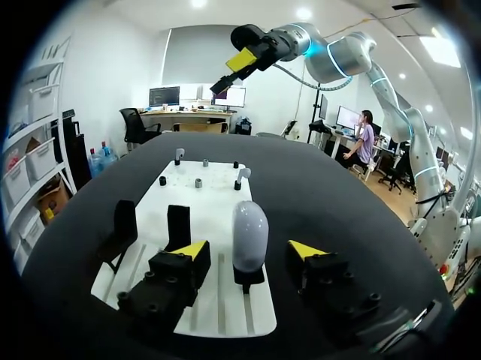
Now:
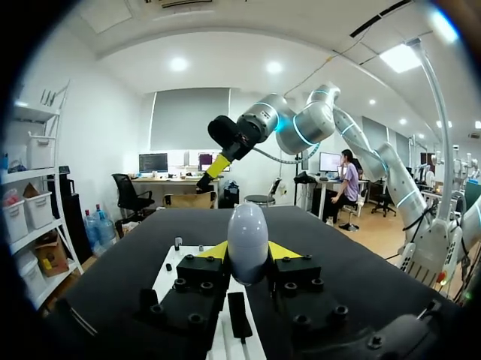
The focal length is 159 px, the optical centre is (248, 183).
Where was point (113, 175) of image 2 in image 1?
[121, 111]
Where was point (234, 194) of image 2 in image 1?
[245, 130]
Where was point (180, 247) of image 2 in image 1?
[181, 161]
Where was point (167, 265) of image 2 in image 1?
[162, 178]
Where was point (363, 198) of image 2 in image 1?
[374, 163]
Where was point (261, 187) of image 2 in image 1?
[274, 126]
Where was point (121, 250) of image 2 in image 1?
[116, 169]
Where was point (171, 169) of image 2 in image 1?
[183, 102]
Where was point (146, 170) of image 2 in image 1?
[157, 104]
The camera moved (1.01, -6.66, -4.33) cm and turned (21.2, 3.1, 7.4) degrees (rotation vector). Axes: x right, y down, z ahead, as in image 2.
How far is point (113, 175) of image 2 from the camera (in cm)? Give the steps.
In image 1: (121, 111)
Lens distortion: too large to triangulate
Depth by eye ≈ 159.4 cm
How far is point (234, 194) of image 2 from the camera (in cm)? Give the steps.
In image 1: (245, 130)
Lens distortion: small
With the camera's turn undone = (245, 130) rotated by (-21.2, -3.1, -7.4) degrees = (234, 192)
Shift in y = 192 − 194 = -2 px, too small to triangulate
Depth by eye ≈ 252.8 cm
